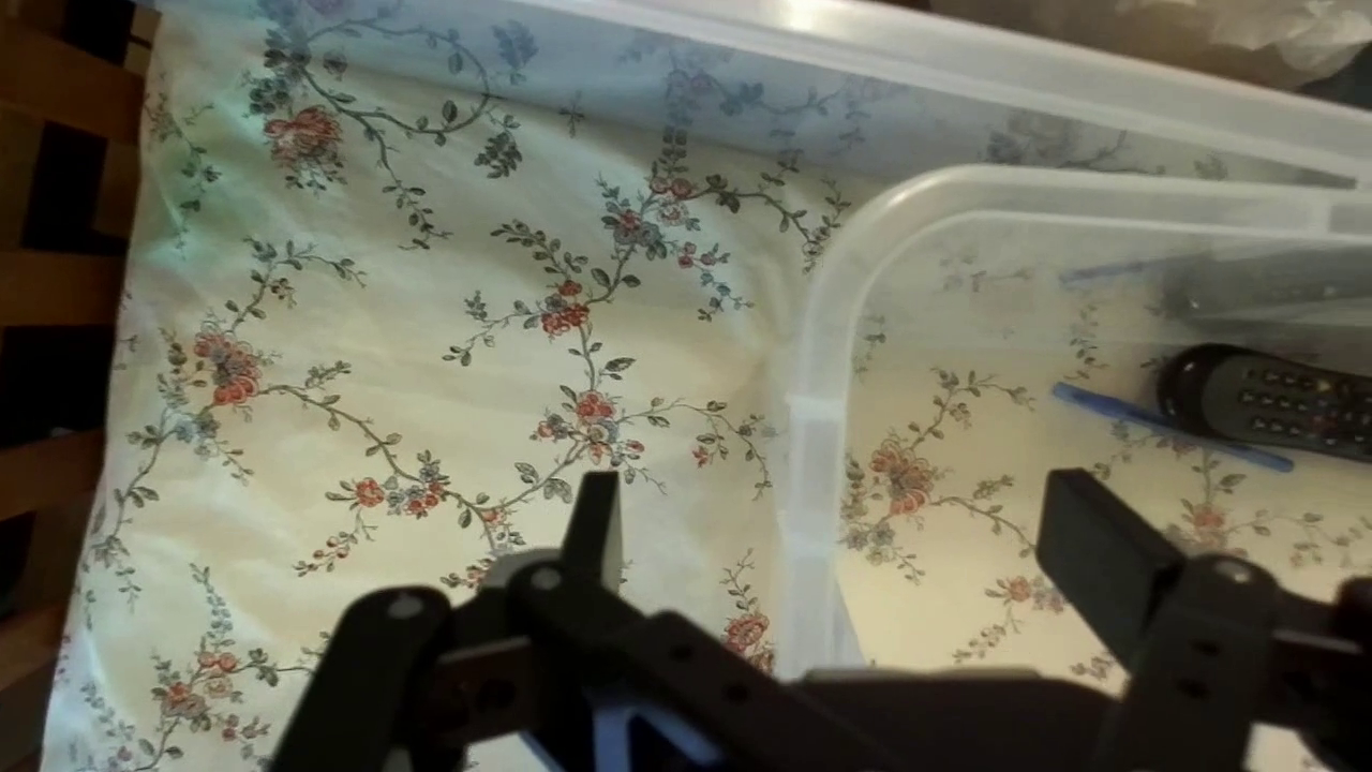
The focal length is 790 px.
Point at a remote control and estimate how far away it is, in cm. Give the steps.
Position in the image: (1277, 398)
Edge pixels: (1260, 445), (1274, 355)
Apparent size = √((1274 − 1260)² + (445 − 355)²) = 91 px
Real size ≈ 4.6 cm
Depth = focal length × real size ÷ apparent size = 790 × 4.6 ÷ 91 = 39.9 cm
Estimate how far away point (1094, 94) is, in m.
0.159
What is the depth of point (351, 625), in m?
0.103
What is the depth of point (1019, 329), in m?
0.411
